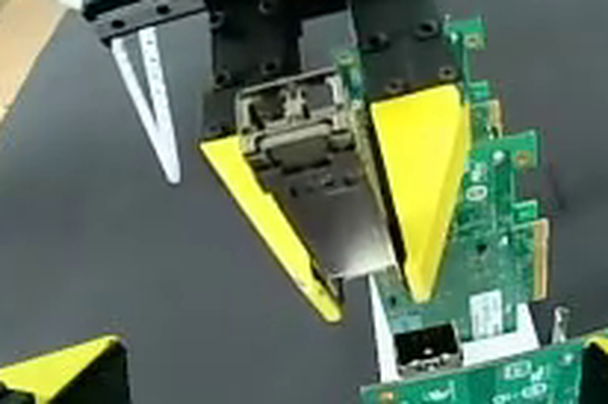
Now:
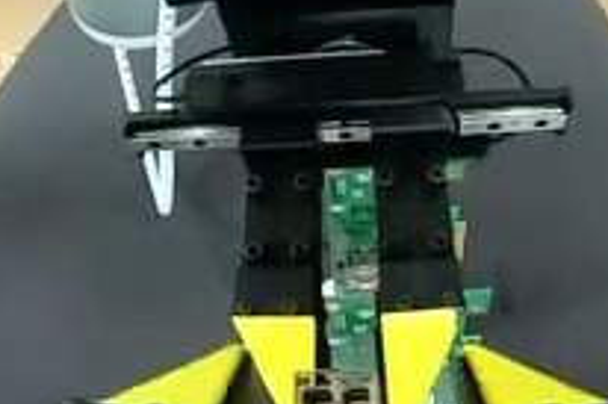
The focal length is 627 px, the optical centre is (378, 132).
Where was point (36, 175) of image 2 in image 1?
[58, 175]
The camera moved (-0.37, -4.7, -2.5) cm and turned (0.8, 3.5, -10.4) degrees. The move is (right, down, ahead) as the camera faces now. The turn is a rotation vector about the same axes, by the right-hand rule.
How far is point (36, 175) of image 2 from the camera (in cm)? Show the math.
Same point in image 1: (58, 175)
Lens distortion: too large to triangulate
Depth by eye ~ 49.3 cm
